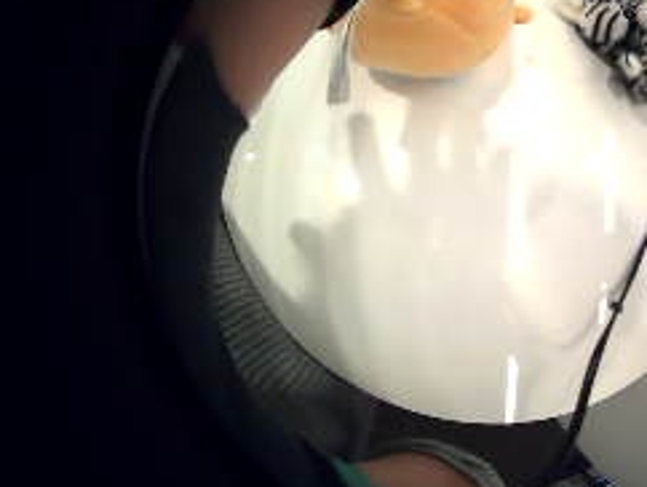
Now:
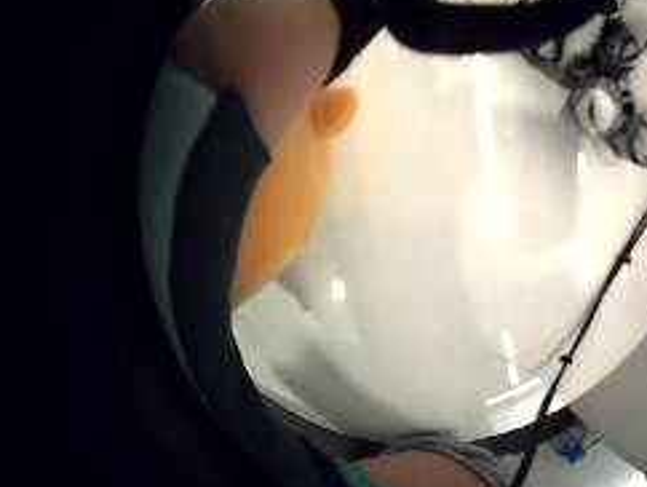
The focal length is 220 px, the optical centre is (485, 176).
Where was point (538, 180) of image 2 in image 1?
[599, 122]
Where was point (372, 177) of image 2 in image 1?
[492, 95]
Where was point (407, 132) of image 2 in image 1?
[518, 75]
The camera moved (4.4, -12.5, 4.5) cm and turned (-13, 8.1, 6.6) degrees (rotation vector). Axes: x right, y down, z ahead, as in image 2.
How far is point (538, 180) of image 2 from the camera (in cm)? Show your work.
Match in image 1: (599, 122)
Lens distortion: too large to triangulate
Depth ≈ 16.7 cm
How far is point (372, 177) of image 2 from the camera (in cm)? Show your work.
Match in image 1: (492, 95)
Lens distortion: too large to triangulate
Depth ≈ 13.8 cm
